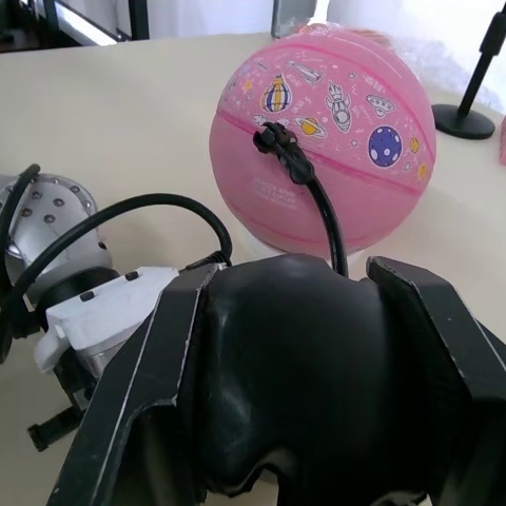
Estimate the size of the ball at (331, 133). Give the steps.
True span ~ 15.6 cm
Opposite edges: (242, 223), (403, 62)
Span in the image = sqrt((403 - 242)**2 + (223 - 62)**2) = 228 px
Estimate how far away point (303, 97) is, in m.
0.250
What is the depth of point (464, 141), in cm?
55.7
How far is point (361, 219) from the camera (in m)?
0.273
